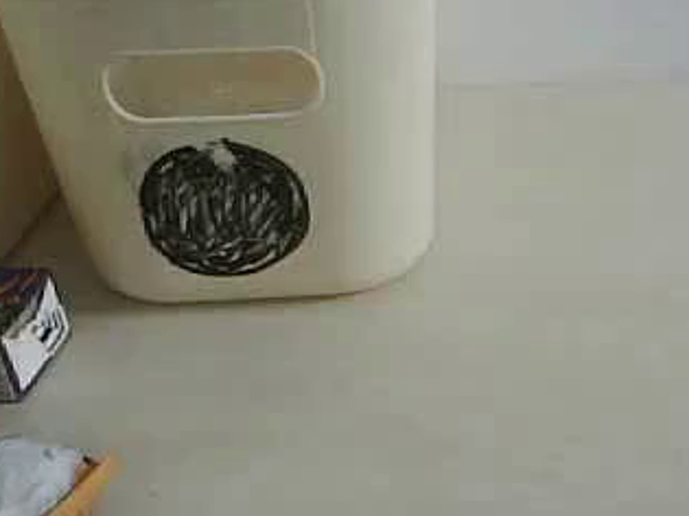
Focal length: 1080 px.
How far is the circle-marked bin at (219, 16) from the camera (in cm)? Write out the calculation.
Actual size ≈ 15.9 cm
Edges: (22, 77), (434, 77)
Apparent size = 434 − 22 = 412 px
Distance from the camera = focal length × actual size / apparent size = 1080 × 15.9 / 412 = 41.7 cm
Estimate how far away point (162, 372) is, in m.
0.439
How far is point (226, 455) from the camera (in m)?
0.397
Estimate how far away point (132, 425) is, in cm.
41.3
